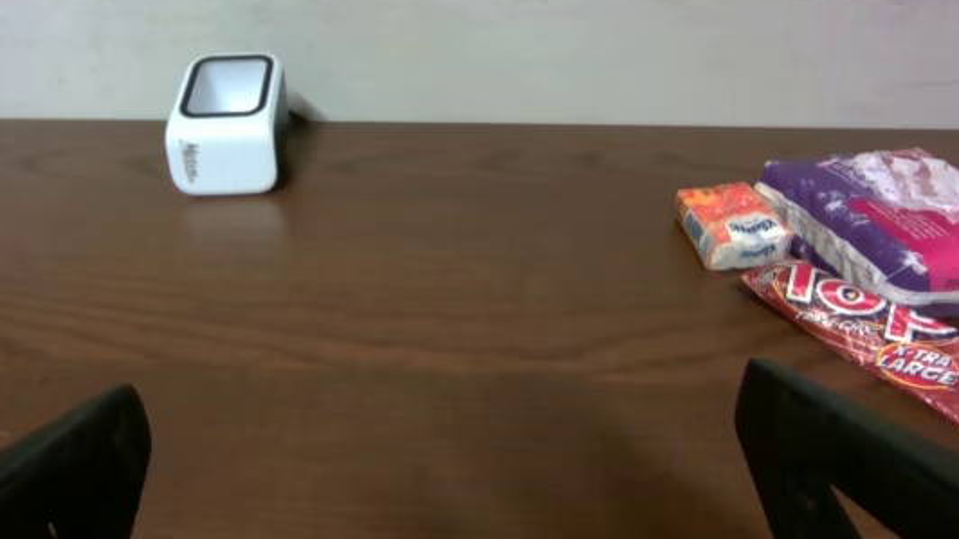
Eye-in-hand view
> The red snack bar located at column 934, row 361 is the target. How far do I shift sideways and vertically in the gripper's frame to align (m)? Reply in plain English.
It's 0.259 meters right and 0.122 meters down in the gripper's frame.
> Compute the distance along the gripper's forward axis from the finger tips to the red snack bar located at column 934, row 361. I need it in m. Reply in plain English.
Close to 0.169 meters.
